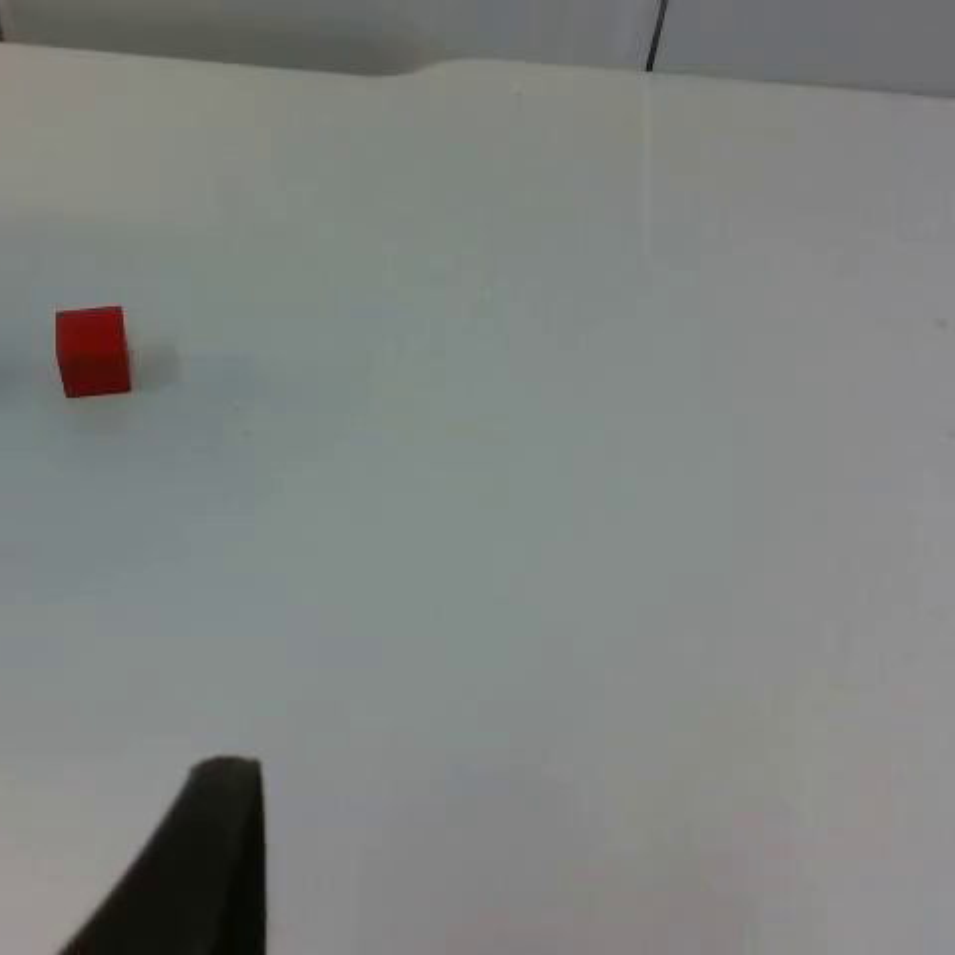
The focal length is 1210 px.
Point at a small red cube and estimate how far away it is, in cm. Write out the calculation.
Position in the image: (90, 333)
Endpoints: (88, 308), (96, 395)
Size in the image = √((96 − 88)² + (395 − 308)²) = 87 px
True size ≈ 3.9 cm
Distance from the camera = focal length × true size ÷ size in the image = 1210 × 3.9 ÷ 87 = 54.2 cm
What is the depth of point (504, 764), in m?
0.434
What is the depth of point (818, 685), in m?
0.457
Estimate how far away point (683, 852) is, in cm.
41.4
